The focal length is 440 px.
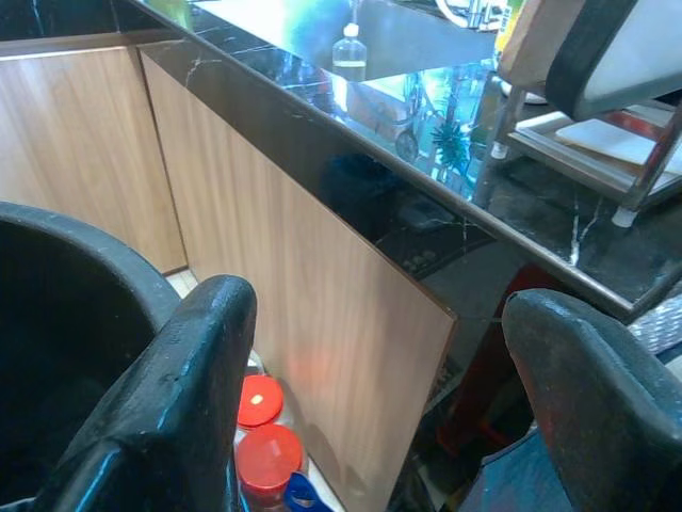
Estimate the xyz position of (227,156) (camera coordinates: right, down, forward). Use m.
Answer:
(-0.203, -0.174, 0.752)

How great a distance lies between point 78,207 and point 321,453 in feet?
2.789

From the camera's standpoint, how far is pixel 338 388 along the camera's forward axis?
0.696 meters

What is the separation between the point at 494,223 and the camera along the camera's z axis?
11.28 inches

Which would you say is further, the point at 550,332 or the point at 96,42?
the point at 96,42

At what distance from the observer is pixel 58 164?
3.361ft

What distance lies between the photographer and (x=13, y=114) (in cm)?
91.9

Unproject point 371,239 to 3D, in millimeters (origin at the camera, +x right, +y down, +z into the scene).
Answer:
(28, -18, 461)

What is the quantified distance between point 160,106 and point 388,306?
89.0cm

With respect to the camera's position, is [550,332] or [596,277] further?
[596,277]

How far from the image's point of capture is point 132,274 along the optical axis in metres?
0.182

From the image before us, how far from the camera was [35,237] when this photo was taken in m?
0.203

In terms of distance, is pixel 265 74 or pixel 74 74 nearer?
pixel 265 74

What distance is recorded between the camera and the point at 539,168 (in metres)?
0.339

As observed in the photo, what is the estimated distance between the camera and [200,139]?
2.805ft

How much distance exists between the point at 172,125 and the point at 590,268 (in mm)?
1015

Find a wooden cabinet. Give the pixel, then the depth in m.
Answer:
(288, 288), 0.715 m

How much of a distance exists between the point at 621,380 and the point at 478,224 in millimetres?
242
